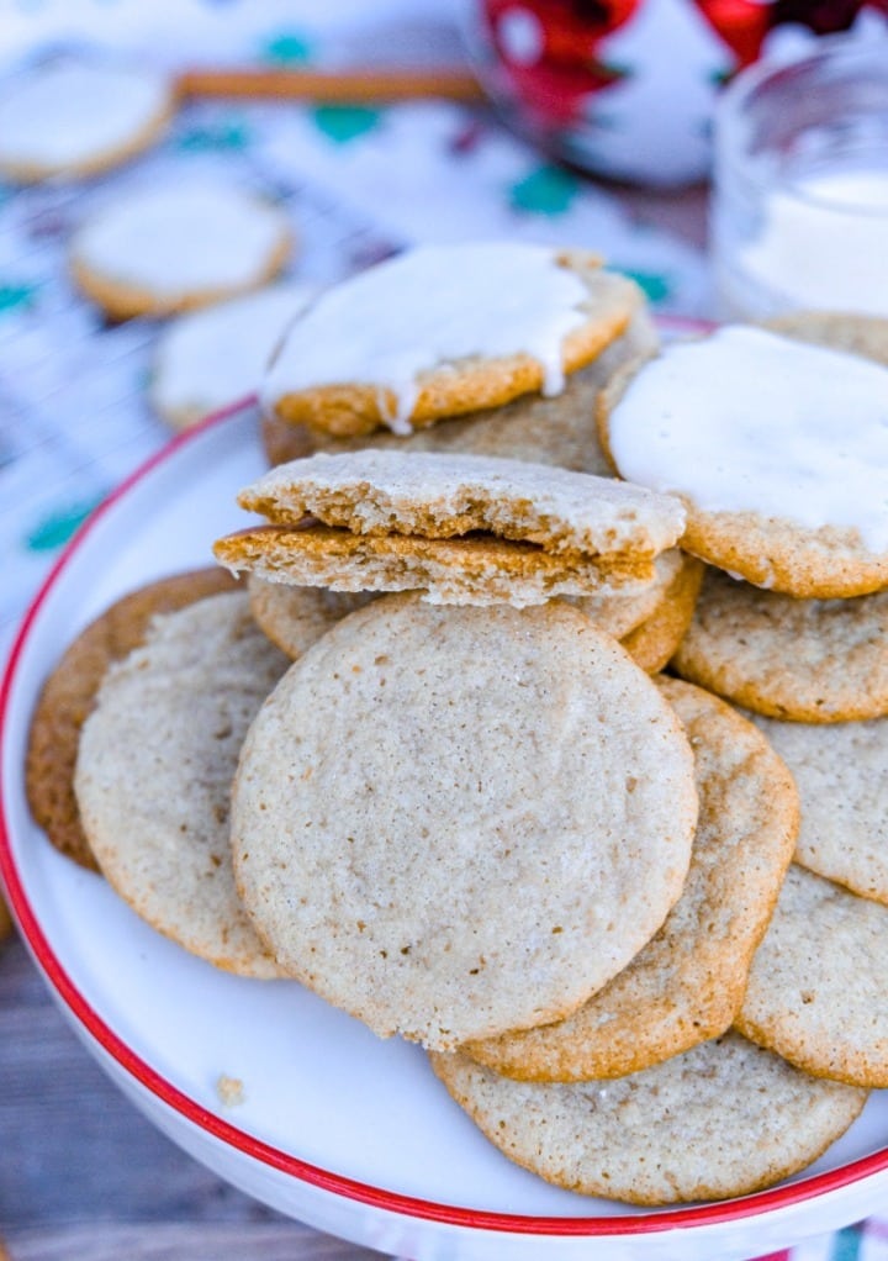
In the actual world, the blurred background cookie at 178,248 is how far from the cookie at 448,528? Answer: As the crow flies, the blurred background cookie at 178,248 to the cookie at 448,528 is 310mm.
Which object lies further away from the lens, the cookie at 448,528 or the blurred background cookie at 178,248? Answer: Of the cookie at 448,528 and the blurred background cookie at 178,248, the more remote from the camera is the blurred background cookie.
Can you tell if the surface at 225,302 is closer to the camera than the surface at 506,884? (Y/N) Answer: N
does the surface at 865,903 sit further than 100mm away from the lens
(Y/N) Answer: Y
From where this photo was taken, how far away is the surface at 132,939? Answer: The depth of the surface at 132,939 is 352mm.
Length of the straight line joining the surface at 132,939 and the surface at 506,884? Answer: The surface at 506,884 lies at a distance from the surface at 132,939 of about 83mm.
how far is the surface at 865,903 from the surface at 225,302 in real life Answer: The 3D distance between the surface at 225,302 and the surface at 865,903 comes to 322mm.
